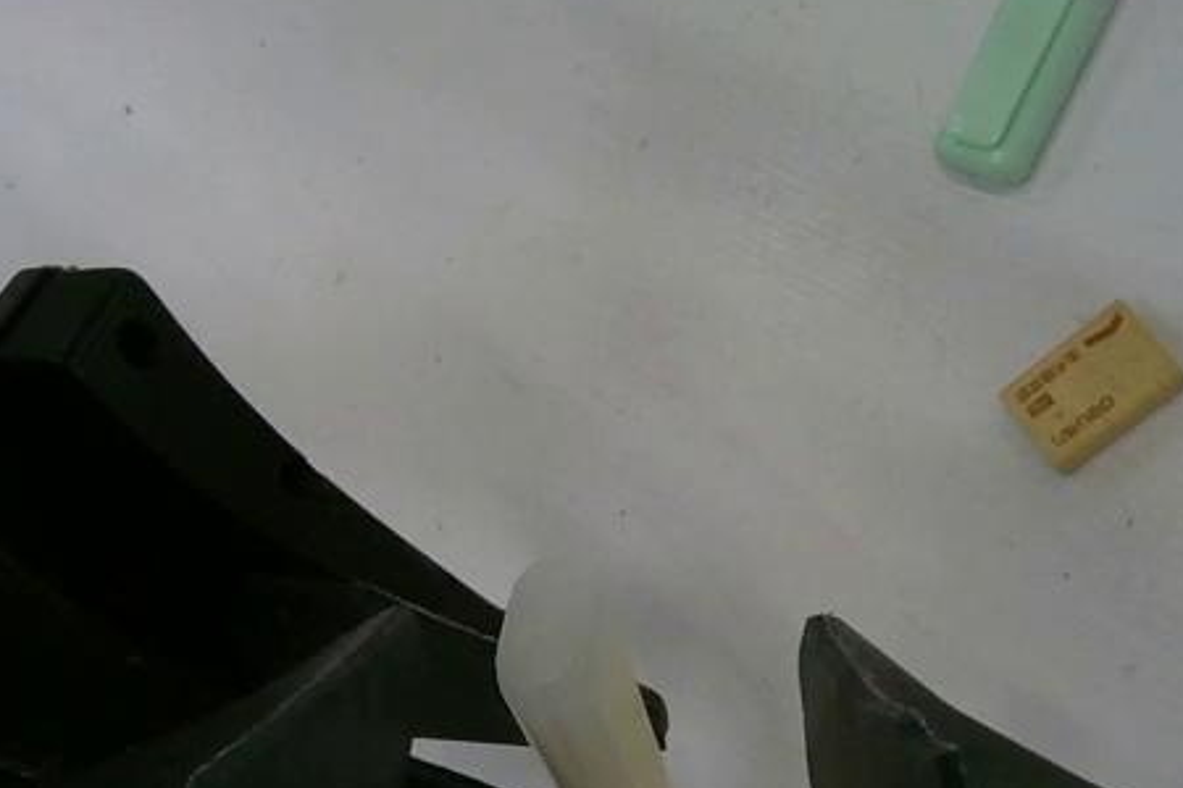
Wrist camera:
For the small yellow cube, the width is 0.031 m.
Measured from the camera, the small yellow cube is 0.214 m away.
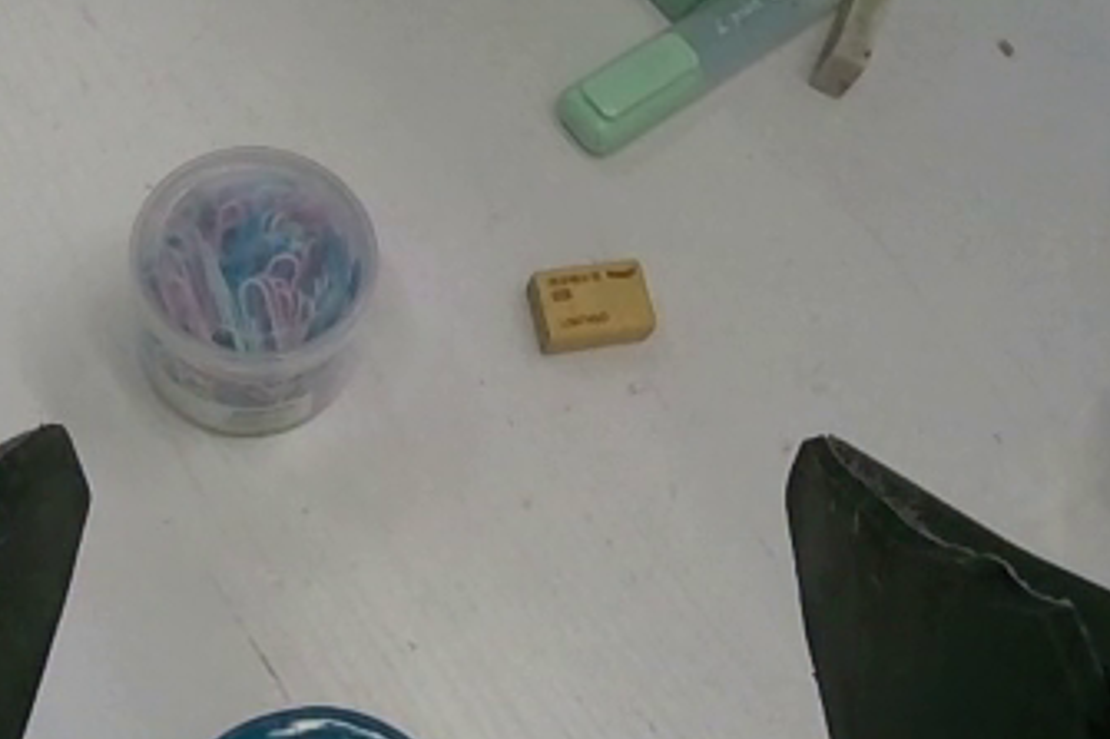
For the yellow eraser at (588, 306), the width is 0.034 m.
Measured from the camera, the yellow eraser at (588, 306) is 0.369 m away.
